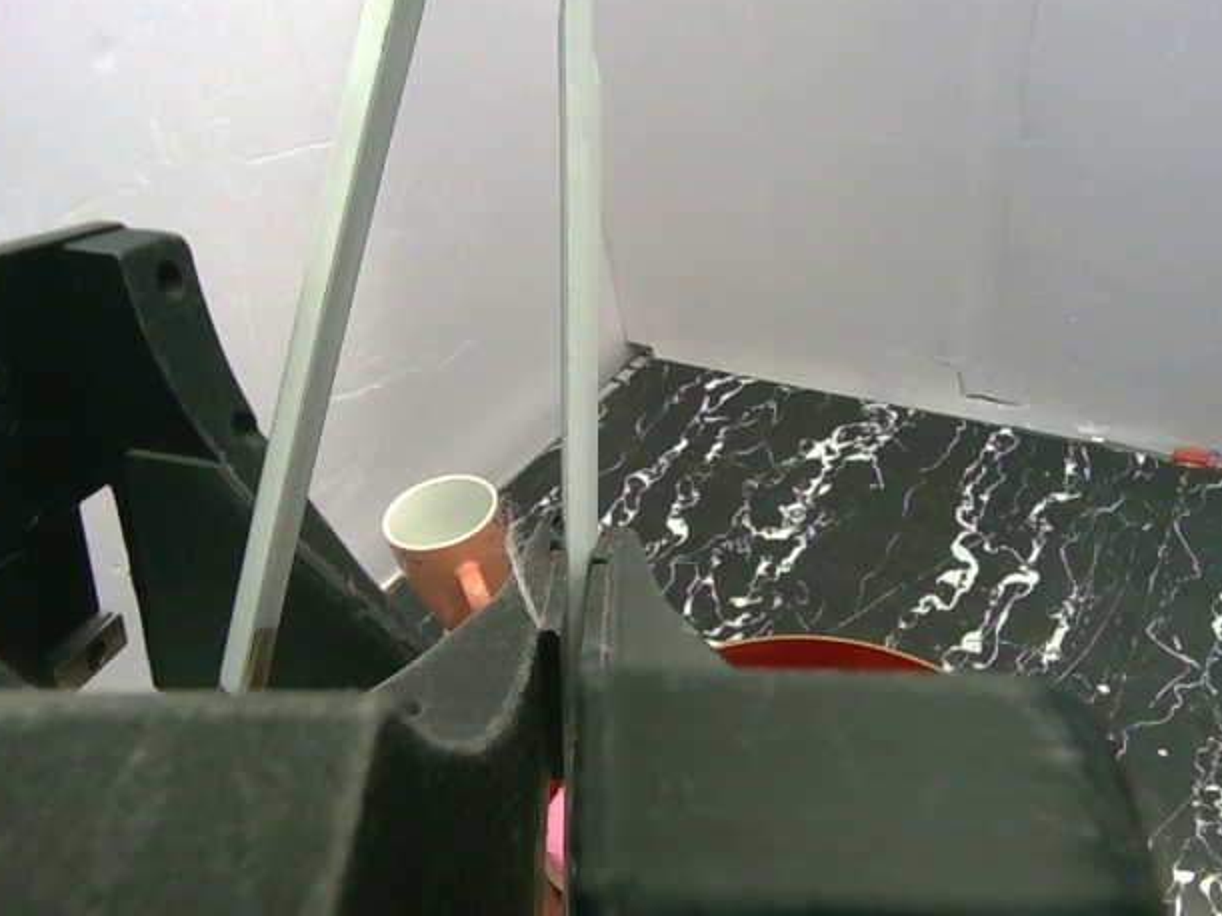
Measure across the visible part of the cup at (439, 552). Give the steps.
True size ≈ 7.4 cm
Opposite edges: (405, 571), (502, 520)
Size in pixels = √((502 − 405)² + (571 − 520)²) = 110 px
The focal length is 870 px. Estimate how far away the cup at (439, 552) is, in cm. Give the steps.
Depth = focal length × true size / size in pixels = 870 × 7.4 / 110 = 58.5 cm
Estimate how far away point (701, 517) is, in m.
0.72
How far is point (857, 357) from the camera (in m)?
0.85
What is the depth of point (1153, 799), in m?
0.47
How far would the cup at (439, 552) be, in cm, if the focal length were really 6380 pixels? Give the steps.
Depth = focal length × true size / size in pixels = 6380 × 7.4 / 110 = 429.2 cm
